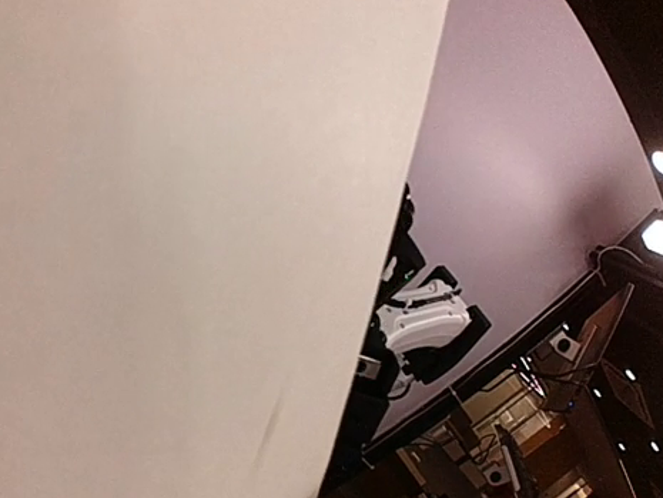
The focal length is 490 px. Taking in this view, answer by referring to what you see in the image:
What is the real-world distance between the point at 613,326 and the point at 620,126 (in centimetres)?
36.5

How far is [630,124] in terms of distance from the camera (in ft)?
2.542

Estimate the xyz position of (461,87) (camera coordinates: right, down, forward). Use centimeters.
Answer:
(20.9, -25.5, 73.5)

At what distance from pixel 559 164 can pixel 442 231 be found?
245mm

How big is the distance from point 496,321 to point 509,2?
21.46 inches

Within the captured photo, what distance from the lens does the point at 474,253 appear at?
0.794m

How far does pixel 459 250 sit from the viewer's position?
0.790m

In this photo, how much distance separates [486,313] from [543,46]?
46.8cm

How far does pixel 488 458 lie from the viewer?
2.857ft

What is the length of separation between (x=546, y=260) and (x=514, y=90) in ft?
0.970

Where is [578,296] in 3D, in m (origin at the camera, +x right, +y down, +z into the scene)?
(0.453, 0.081, 0.818)

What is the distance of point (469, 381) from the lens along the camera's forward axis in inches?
32.87

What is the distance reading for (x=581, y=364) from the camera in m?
0.725

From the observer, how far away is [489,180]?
771 millimetres

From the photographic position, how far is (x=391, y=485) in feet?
11.241

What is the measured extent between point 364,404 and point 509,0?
74.1 centimetres

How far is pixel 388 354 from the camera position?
0.774 ft

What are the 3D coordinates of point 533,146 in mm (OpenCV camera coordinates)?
(341, -173, 766)
